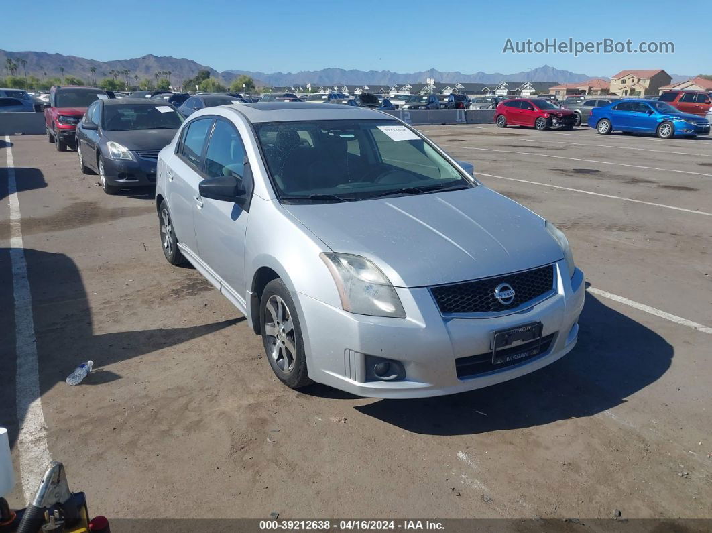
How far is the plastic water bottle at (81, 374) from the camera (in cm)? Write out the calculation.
Edge pixels: (69, 385), (93, 361)
Physical size ~ 22.9 cm
Size in the image = sqrt((93 - 69)**2 + (385 - 361)**2) = 34 px
Focal length ~ 590 px
Depth = focal length * physical size / size in the image = 590 * 22.9 / 34 = 397.4 cm
